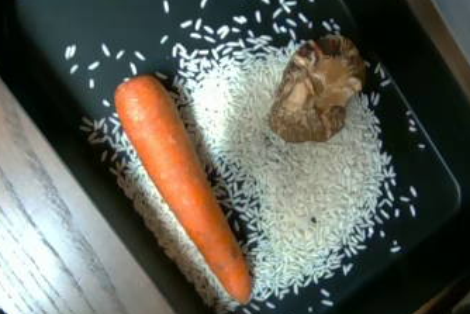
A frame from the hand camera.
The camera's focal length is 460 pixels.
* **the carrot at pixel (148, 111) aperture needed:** 24 millimeters
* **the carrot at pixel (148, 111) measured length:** 132 millimeters
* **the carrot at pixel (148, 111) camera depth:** 225 millimeters
